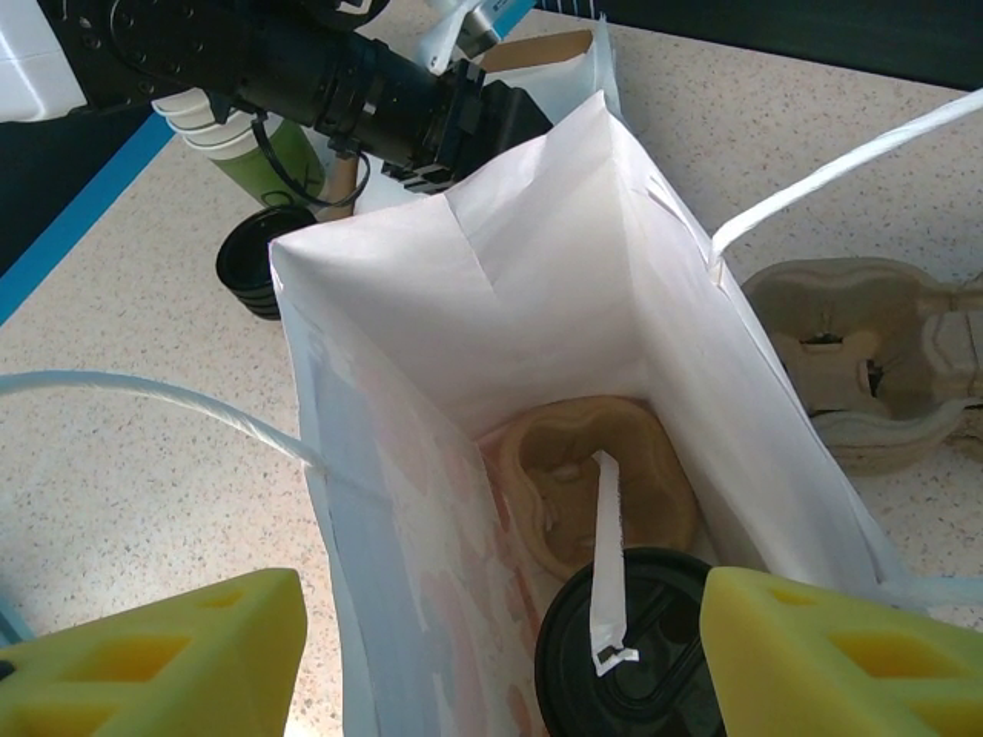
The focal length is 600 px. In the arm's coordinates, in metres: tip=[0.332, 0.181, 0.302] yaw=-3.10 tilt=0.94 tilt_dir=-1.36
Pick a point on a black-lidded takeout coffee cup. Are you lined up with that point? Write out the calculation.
Black-lidded takeout coffee cup: pixel (664, 664)
Going straight down, the gripper lands at: (594, 641)
Error right in the picture ≈ 0.024 m
Error up in the picture ≈ -0.007 m
Picture right, in the arm's axes = (cos(yaw), sin(yaw)) = (cos(-3.10), sin(-3.10)) = (-0.999, -0.042)
Picture up, in the arm's axes = (-sin(yaw), cos(yaw)) = (0.042, -0.999)
Move = error right · picture right + error up · picture up = 0.024 · (-0.999, -0.042) + (-0.007) · (0.042, -0.999) = (-0.024, 0.006) m
Goal = tip + move = (0.332, 0.181) + (-0.024, 0.006) = (0.308, 0.187) m
Distance to move = √((-0.024)² + 0.006²) = 0.025 m
Lined up (within 0.02 m)? 0.025 ≥ 0.02, so no
